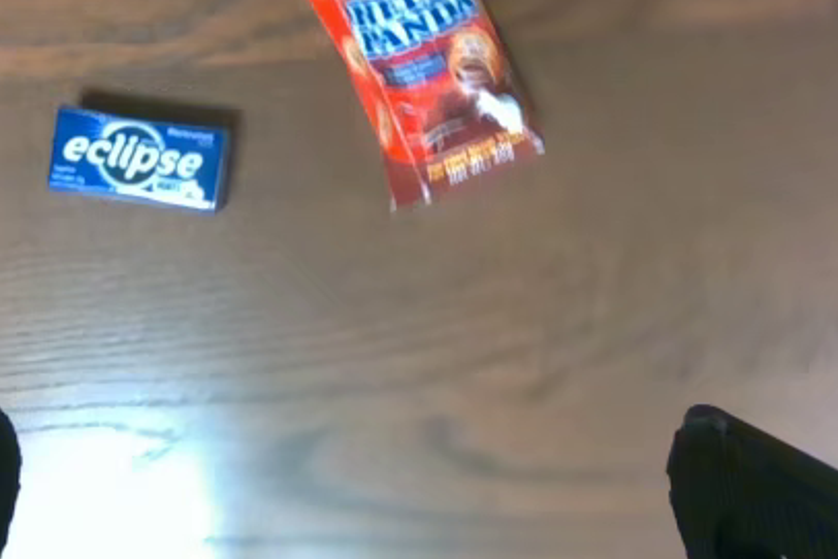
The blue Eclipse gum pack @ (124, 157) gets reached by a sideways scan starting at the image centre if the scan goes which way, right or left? left
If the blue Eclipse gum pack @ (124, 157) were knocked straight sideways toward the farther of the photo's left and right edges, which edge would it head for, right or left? right
